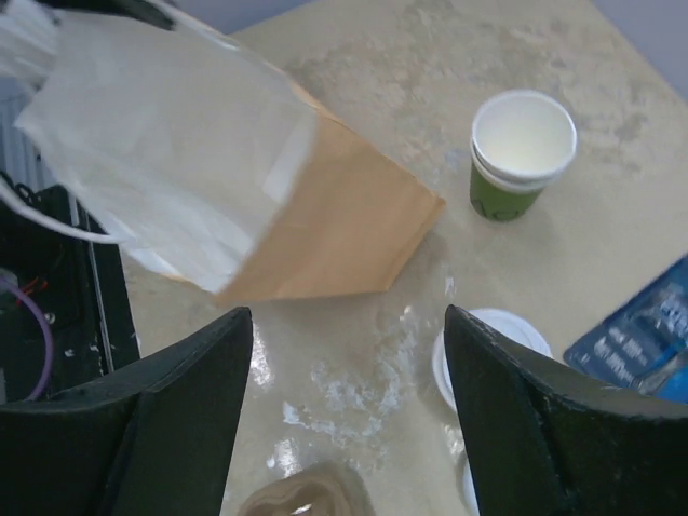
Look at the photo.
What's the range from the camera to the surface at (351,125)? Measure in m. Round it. About 0.55m.
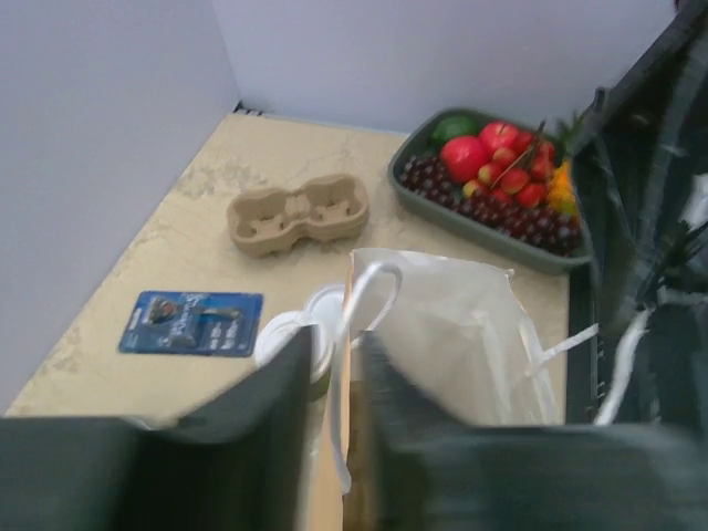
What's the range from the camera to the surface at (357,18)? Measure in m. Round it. About 0.75m.
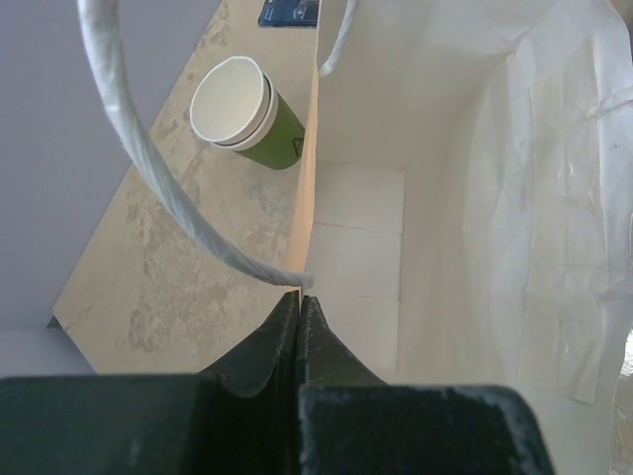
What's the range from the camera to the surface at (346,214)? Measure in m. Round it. About 0.40m.
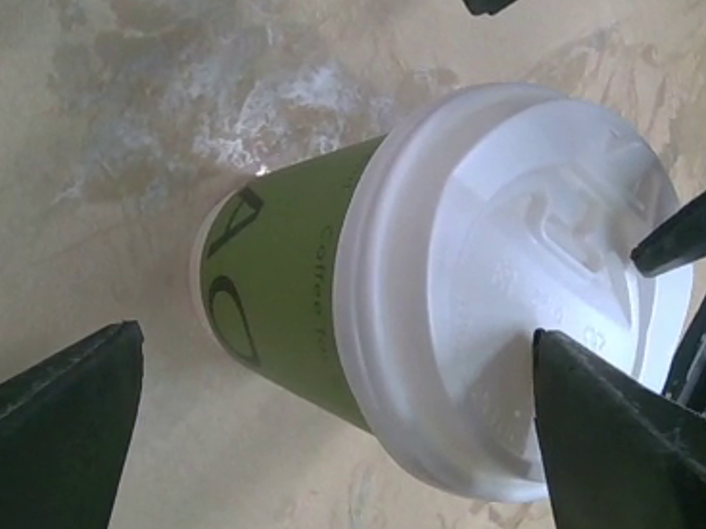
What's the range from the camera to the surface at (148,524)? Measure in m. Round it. About 0.23m.
